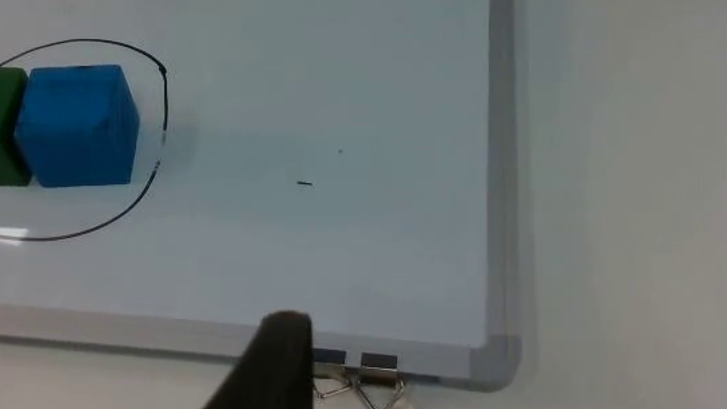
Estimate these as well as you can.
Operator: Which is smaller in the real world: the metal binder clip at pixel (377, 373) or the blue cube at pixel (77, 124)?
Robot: The metal binder clip.
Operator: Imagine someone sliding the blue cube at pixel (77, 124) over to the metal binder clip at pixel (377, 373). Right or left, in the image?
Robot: Right.
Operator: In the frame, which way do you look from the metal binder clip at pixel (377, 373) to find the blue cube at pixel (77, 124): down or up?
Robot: Up.
